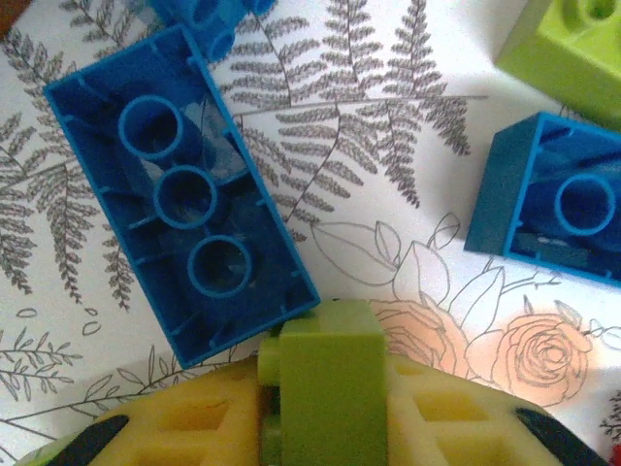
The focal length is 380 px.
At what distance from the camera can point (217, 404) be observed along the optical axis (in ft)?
0.233

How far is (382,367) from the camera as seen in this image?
0.225ft

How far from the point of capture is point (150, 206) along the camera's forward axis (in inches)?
3.80

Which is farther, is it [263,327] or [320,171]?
[320,171]

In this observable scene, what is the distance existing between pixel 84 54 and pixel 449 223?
0.106m

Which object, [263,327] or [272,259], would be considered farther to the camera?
[272,259]

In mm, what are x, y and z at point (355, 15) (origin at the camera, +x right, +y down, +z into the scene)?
(11, -58, 100)

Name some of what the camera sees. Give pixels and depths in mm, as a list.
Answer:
- lime block (572, 40): 82 mm
- small lime green brick (329, 364): 69 mm
- smaller upturned blue brick (558, 208): 80 mm
- long blue brick (179, 194): 91 mm

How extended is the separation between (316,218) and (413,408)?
0.052 metres

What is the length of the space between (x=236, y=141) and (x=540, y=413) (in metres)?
0.074

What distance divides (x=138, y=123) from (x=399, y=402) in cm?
7.9

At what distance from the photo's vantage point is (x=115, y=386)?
0.099 m

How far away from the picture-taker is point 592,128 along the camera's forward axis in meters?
0.078

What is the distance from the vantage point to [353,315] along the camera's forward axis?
84 mm

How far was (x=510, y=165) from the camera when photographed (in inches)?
3.34

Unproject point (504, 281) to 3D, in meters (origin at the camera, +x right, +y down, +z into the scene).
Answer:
(0.052, 0.013, 0.102)

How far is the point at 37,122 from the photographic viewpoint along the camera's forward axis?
0.097 metres
